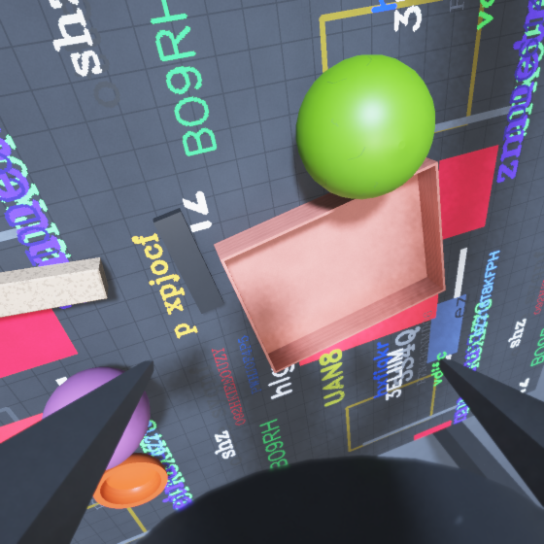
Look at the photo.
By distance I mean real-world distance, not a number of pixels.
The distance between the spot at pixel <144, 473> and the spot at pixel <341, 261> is 9 inches.
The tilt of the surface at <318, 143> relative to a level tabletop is 65°.
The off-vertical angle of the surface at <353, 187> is 40°.
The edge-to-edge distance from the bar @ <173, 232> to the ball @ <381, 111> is 3 inches.
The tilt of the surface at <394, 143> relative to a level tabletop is 8°.
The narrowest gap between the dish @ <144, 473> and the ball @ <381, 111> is 9 inches.
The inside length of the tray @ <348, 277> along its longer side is 5 inches.
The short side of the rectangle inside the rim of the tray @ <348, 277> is 4 inches.
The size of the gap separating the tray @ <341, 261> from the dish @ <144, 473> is 4 inches.
